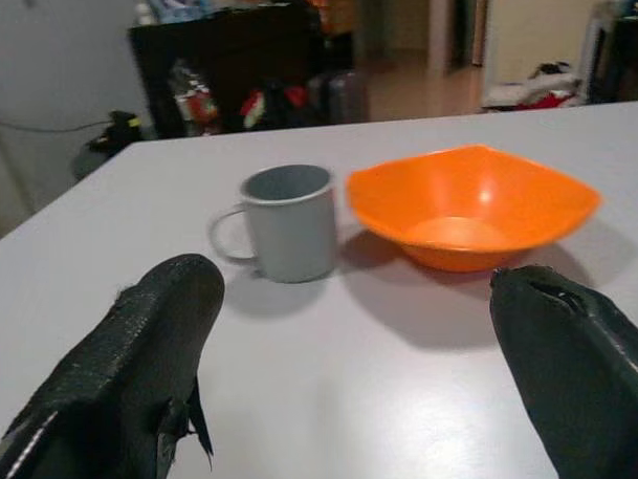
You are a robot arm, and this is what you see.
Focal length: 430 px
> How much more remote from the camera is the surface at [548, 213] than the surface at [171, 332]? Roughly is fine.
Roughly 11 inches.
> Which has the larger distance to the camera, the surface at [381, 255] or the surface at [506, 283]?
The surface at [381, 255].
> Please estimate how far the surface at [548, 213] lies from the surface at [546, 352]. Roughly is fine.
Roughly 13 inches.
